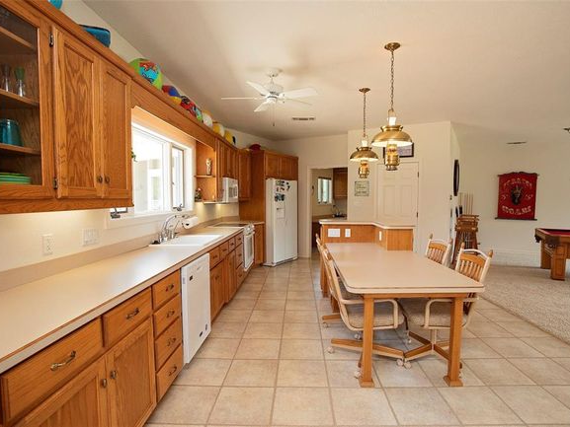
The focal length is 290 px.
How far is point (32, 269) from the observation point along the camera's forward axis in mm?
1609

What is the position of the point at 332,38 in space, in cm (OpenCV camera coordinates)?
(41, -149, 243)

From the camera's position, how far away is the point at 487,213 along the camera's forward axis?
7.33m

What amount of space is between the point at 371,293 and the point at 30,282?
1978 mm

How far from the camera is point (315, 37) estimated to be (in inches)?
95.5

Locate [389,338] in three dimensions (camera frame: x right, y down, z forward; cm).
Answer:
(102, 121, 274)

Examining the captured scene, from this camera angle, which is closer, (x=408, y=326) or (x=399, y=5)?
(x=399, y=5)

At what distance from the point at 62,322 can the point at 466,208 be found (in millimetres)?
8588

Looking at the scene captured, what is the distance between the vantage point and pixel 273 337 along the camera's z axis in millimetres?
2792

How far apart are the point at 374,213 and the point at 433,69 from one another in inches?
122

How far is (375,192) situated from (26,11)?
5219 mm

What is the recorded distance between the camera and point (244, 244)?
14.8 feet

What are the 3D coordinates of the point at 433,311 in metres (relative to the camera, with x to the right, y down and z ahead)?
(1.16, 0.76, 2.19)

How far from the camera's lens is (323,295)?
3890 mm

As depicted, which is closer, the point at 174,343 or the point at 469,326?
the point at 174,343

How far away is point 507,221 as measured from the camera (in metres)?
7.11

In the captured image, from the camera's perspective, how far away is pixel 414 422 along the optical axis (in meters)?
1.70

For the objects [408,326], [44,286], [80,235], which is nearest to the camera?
[44,286]

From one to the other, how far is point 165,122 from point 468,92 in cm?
362

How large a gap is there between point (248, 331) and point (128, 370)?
153cm

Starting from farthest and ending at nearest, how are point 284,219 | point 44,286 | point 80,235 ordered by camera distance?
point 284,219 > point 80,235 > point 44,286

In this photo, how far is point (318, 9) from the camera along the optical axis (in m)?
2.07

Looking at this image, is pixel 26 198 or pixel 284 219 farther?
pixel 284 219
